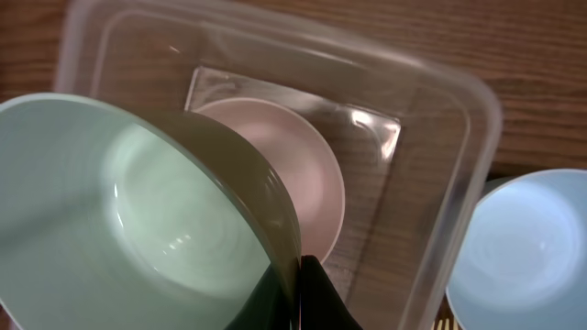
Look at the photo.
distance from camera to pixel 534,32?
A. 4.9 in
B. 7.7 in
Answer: B. 7.7 in
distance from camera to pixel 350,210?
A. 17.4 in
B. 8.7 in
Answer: B. 8.7 in
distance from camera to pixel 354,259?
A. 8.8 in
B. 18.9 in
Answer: A. 8.8 in
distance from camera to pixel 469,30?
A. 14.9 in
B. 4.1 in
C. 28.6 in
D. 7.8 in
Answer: D. 7.8 in
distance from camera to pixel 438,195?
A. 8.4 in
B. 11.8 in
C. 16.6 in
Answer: A. 8.4 in
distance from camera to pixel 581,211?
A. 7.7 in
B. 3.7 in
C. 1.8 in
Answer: A. 7.7 in
